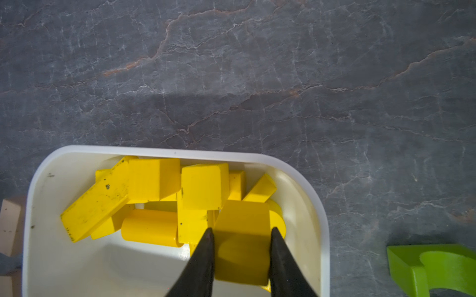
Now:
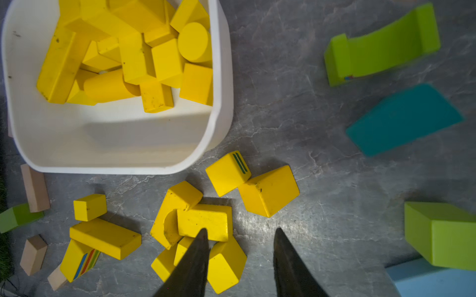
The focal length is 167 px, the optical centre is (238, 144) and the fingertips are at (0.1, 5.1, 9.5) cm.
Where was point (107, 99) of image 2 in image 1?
[146, 242]
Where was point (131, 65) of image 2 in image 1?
[190, 228]
